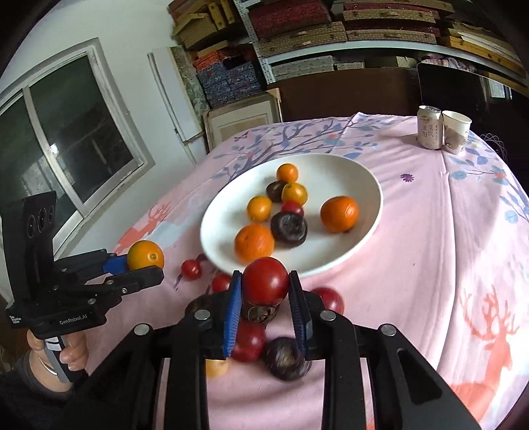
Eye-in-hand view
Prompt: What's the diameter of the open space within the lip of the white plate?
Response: 247 mm.

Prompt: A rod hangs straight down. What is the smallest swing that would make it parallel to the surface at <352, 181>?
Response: 53°.

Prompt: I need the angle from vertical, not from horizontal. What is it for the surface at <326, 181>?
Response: 75°.

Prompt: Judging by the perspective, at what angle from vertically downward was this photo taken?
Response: 53°.

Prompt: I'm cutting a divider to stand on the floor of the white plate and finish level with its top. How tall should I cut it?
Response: 31 mm.

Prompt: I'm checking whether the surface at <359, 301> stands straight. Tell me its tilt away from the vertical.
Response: 90°.

